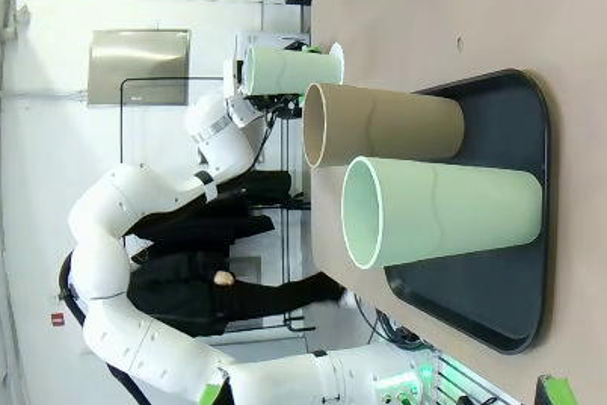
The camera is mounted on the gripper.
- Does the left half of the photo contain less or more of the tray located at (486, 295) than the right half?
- less
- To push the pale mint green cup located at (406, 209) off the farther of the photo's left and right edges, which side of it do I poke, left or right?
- right
